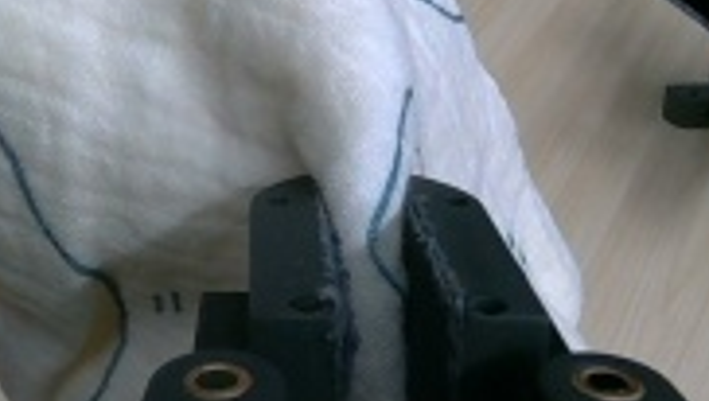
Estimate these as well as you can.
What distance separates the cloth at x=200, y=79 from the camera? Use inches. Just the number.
4.2
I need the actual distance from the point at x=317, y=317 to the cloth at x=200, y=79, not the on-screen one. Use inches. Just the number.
1.6
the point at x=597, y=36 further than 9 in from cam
yes
